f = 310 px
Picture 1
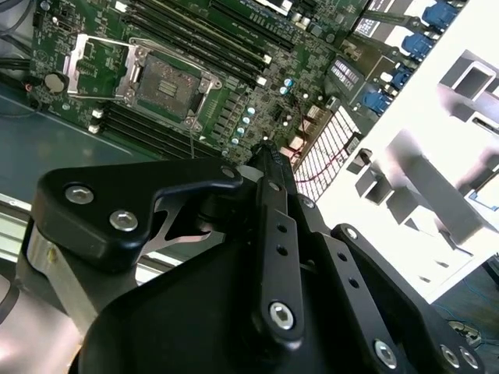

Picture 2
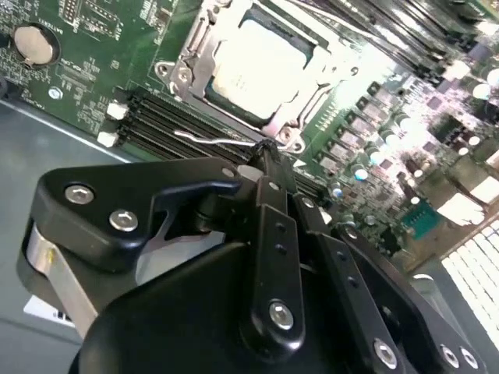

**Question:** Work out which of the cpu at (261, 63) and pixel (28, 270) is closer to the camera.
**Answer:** pixel (28, 270)

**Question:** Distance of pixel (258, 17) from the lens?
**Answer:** 158 millimeters

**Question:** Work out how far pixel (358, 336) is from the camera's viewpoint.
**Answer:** 68 millimeters

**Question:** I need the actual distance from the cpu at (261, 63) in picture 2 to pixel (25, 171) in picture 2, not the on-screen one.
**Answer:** 159 millimeters

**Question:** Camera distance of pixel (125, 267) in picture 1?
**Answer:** 73 millimeters

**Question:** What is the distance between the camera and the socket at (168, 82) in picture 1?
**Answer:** 331 millimeters

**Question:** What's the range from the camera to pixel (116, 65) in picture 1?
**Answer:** 326 millimeters

